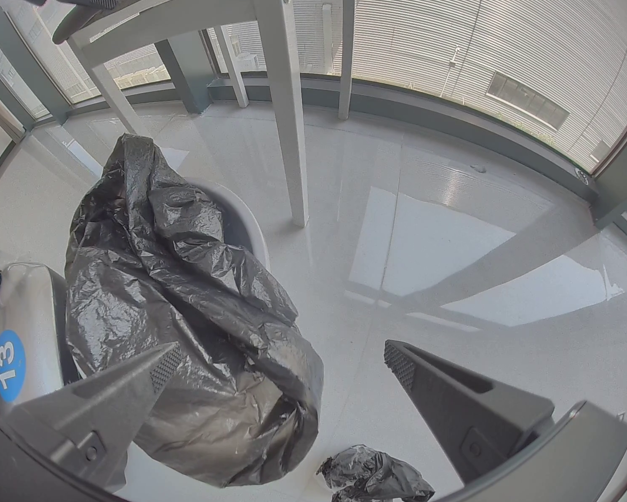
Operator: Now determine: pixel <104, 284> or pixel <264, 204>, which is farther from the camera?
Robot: Pixel <264, 204>
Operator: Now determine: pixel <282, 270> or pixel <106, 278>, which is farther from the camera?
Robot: Pixel <282, 270>
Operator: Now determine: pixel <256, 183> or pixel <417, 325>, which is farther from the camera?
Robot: Pixel <256, 183>
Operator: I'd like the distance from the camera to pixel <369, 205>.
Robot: 44.5 cm
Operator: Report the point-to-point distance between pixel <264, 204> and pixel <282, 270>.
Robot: 15.5 cm
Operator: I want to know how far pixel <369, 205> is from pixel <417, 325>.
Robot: 24.6 cm
